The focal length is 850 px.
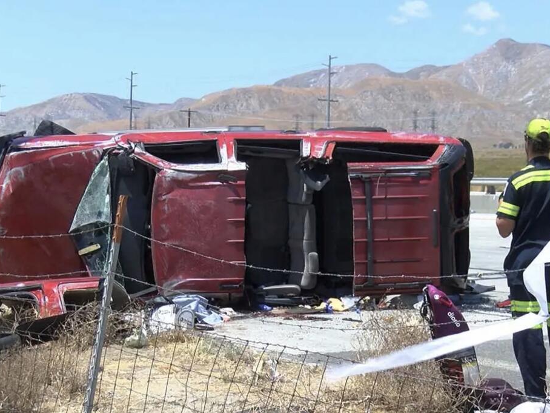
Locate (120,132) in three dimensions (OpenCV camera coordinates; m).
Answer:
(-1.79, -0.86, 9.83)

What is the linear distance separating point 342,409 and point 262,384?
874mm

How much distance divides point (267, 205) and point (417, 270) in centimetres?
185

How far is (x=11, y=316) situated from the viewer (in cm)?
838

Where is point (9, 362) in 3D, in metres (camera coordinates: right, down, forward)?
(-1.69, 0.99, 5.39)

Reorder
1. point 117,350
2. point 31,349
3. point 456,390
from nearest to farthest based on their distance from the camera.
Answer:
1. point 456,390
2. point 31,349
3. point 117,350

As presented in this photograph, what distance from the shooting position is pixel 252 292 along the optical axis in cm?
941

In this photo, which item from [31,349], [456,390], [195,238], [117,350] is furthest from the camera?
[195,238]

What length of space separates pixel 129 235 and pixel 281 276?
178cm

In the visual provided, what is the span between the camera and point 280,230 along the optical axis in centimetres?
970

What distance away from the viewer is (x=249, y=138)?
9.33 metres

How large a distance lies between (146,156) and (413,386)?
484 centimetres

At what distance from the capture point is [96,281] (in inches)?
316

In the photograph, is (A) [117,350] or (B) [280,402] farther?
(A) [117,350]

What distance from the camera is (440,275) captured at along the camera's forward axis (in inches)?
367

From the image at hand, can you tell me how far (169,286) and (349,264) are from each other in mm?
2196

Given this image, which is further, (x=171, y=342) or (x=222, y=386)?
(x=171, y=342)

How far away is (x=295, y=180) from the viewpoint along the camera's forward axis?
31.2ft

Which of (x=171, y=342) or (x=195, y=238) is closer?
(x=171, y=342)

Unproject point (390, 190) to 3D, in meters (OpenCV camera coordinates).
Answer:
(1.25, -0.17, 9.13)

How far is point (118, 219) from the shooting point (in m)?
4.79

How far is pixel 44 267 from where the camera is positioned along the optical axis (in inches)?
356

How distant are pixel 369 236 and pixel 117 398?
407 centimetres
